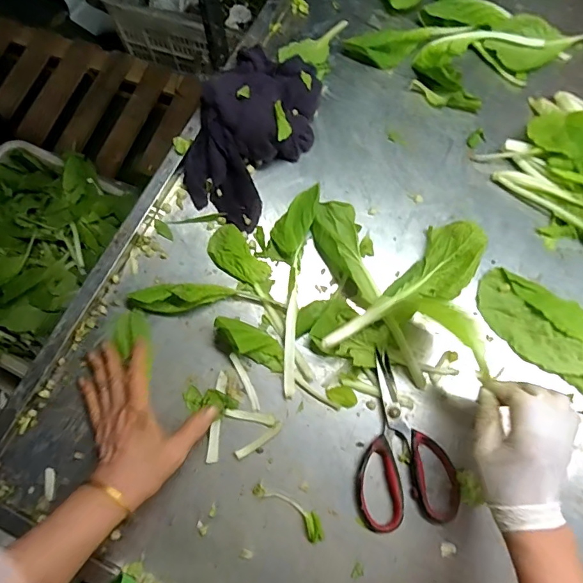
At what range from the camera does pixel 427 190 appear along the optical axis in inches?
22.02

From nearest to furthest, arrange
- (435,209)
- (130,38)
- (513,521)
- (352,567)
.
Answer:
(513,521) < (352,567) < (435,209) < (130,38)

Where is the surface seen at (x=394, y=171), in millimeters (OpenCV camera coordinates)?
(135, -158, 566)

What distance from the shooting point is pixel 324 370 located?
0.499 metres

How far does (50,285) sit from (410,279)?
731 millimetres

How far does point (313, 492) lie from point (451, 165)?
44.1 centimetres

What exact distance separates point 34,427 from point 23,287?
1.698 feet

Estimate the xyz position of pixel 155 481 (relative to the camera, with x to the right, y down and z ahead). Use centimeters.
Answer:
(-12.9, 18.1, 41.1)

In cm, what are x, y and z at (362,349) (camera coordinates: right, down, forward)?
(8.1, 6.6, 48.9)

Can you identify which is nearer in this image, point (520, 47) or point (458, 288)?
point (458, 288)

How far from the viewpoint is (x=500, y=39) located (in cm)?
60.5

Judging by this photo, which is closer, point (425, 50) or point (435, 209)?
point (435, 209)

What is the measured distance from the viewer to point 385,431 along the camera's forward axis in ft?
1.561

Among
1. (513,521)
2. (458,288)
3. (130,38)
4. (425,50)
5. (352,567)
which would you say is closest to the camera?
(513,521)

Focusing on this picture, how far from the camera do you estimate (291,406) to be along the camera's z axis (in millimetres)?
484

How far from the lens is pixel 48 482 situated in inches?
17.95

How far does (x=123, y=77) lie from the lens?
1420mm

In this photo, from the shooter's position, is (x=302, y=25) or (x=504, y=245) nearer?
(x=504, y=245)

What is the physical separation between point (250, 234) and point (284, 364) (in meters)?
0.166

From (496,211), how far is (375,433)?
319 millimetres

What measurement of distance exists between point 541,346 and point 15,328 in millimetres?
930

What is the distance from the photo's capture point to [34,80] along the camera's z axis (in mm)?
1445

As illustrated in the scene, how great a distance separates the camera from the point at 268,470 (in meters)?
0.466
